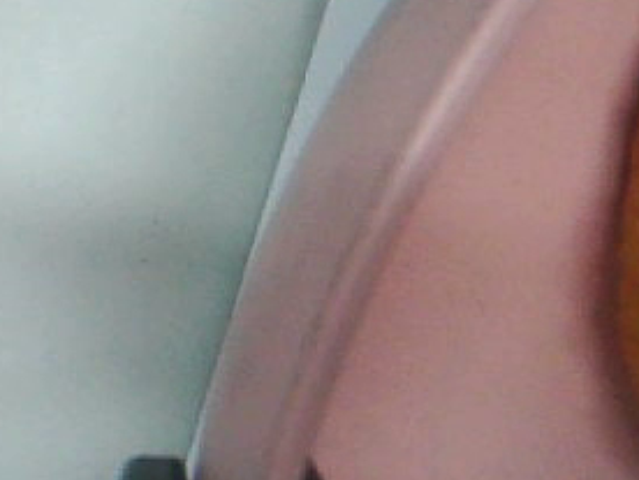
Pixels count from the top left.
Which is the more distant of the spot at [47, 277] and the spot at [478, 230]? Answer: The spot at [47, 277] lies farther out.
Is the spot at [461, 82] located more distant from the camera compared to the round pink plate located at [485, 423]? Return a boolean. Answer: false
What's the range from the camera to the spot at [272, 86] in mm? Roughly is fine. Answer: It's 206 mm away.
